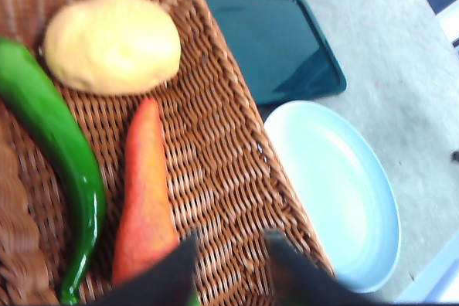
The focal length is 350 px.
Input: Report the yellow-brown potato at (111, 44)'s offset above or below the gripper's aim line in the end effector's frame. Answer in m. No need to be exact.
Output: Go 0.07 meters up.
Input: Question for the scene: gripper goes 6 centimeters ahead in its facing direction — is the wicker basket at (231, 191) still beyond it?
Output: Yep
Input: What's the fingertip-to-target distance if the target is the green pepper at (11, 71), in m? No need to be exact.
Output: Looks like 0.17 meters.
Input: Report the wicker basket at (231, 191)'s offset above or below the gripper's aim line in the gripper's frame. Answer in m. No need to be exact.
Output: Go 0.05 meters down.
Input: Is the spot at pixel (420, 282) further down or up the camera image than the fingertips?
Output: The spot at pixel (420, 282) is further down in the camera image.
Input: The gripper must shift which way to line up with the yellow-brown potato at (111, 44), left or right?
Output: Hmm, left.
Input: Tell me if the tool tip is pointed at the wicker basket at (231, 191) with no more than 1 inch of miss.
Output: Nope
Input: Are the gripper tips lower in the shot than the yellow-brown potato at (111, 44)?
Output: Yep.
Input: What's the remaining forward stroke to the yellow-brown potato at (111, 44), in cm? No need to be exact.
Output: That'd be 12 centimeters.
